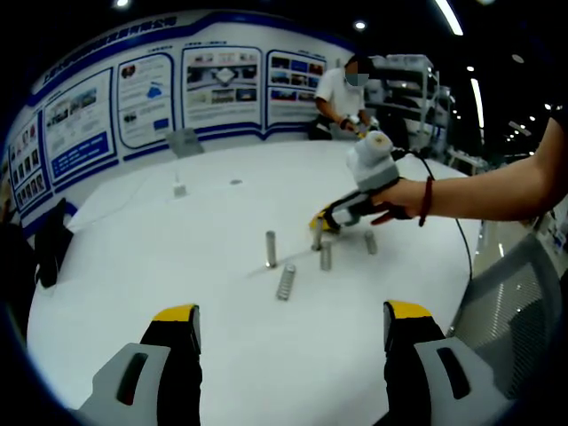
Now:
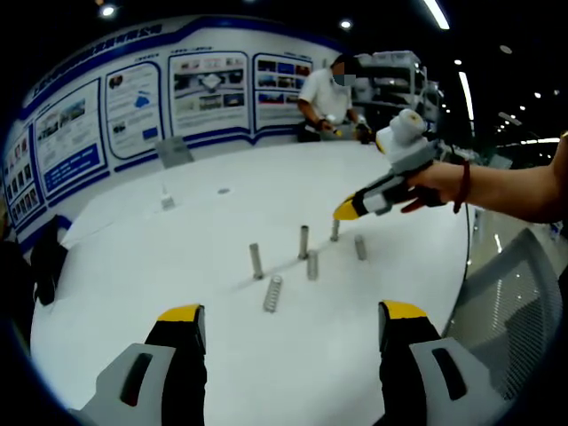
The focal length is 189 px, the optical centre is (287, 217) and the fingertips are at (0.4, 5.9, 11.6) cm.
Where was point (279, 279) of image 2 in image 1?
[292, 267]
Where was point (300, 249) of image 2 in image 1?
[314, 240]
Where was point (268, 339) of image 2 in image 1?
[280, 328]
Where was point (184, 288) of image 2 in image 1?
[194, 276]
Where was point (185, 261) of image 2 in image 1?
[196, 249]
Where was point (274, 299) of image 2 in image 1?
[287, 287]
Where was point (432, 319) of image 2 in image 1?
[437, 319]
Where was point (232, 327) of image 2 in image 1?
[243, 315]
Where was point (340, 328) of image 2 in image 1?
[349, 322]
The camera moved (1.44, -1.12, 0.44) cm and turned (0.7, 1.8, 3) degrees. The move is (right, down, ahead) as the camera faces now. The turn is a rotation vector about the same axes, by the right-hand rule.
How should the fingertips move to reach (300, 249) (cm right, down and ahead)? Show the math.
Match in image 1: (314, 240)
Lens distortion: small
Corrected for the turn = (314, 240) rotated by (-0.7, -1.8, -3) degrees = (309, 241)
Parallax in x = 309 − 300 = 9 px, too small to triangulate
Depth by eye ≈ 28.9 cm
Right of the camera = (x − centre x) × depth ÷ focal length = (300 − 287) × 28.9 ÷ 189 = 2.0 cm
Down from the camera = (y − centre y) × depth ÷ focal length = (249 − 217) × 28.9 ÷ 189 = 4.9 cm
Offset = (right, down, depth) − fingertips = (2.0, 4.9, 28.9) − (0.4, 5.9, 11.6) = (1.6, -1.0, 17.3) cm
Would closing now pinch that exact spot? no
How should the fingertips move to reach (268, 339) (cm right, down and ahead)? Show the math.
Match in image 1: (280, 328)
Lens distortion: too large to triangulate
Depth by eye ≈ 18.0 cm
Right of the camera ≈ -2.2 cm
Down from the camera ≈ 13.8 cm
Offset = (right, down, depth) − fingertips = (-2.2, 13.8, 18.0) − (0.4, 5.9, 11.6) = (-2.6, 7.9, 6.4) cm
Would closing now pinch that exact spot? no
